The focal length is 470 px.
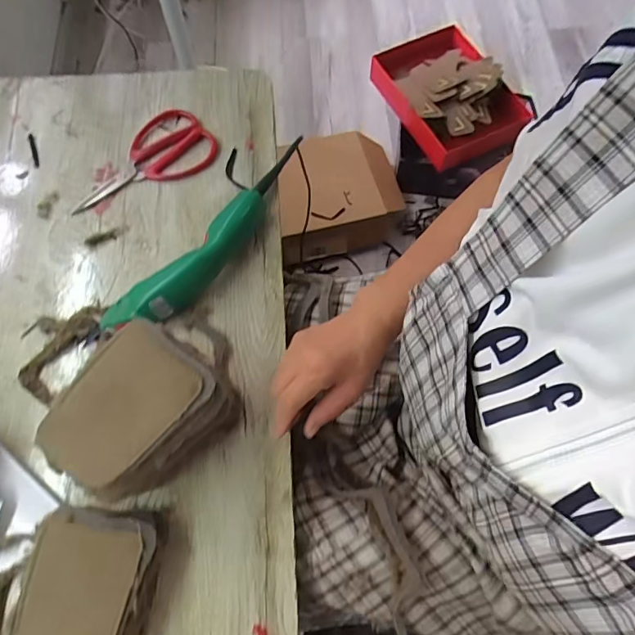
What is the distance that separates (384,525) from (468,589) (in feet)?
0.35

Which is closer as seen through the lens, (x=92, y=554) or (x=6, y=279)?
(x=92, y=554)

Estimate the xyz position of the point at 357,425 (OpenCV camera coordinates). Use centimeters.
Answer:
(4.6, 12.7, 54.5)

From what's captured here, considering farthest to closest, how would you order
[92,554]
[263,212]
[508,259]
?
[263,212]
[92,554]
[508,259]

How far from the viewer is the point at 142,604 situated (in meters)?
0.40

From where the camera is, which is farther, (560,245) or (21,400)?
(21,400)

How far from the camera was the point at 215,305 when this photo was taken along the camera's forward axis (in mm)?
527

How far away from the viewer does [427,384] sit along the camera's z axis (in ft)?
1.10

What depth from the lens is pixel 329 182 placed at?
1134mm

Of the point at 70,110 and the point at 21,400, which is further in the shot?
the point at 70,110

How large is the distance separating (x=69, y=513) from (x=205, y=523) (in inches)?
4.69

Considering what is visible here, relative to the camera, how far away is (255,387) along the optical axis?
492 millimetres

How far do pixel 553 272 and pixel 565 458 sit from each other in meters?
0.09

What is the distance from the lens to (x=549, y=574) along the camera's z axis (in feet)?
0.86

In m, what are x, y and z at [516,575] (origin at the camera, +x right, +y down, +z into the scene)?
(0.124, 0.161, 0.290)

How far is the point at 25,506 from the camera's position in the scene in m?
0.44

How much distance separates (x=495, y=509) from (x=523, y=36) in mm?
1699

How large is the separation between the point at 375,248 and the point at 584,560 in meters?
0.97

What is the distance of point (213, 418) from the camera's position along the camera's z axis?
41.3cm

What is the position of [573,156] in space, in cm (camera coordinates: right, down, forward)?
(12.5, -7.9, 22.8)

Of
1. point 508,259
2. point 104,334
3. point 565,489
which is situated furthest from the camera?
point 104,334

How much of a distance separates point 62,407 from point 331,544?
0.914ft

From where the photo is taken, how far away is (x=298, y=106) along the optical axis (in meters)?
1.10
